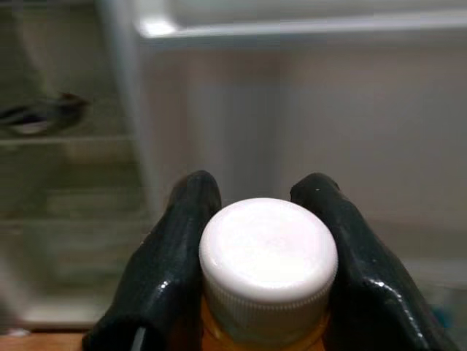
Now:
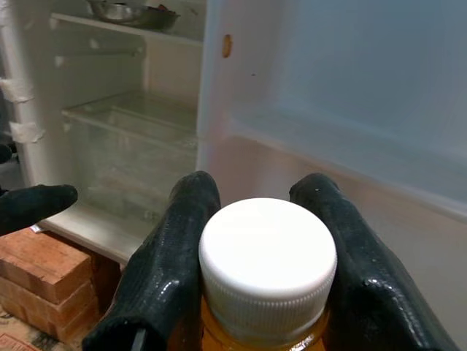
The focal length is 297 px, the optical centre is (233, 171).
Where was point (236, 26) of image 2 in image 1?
hidden
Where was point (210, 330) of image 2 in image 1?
on the gripper
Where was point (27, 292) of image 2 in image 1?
out of view
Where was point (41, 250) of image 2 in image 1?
[35, 350]
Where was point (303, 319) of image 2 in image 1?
on the gripper
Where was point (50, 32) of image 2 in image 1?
out of view
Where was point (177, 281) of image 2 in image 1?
on the gripper
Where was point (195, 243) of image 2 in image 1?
on the gripper
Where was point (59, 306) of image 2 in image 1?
out of view
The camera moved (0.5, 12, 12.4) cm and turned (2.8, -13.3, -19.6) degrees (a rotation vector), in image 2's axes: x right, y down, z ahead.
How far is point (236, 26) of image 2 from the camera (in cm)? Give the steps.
In image 1: hidden, so can't triangulate
Depth ≈ 21.2 cm
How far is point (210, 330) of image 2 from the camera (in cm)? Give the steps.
In image 1: it moves with the camera, so can't triangulate
Depth ≈ 6.4 cm
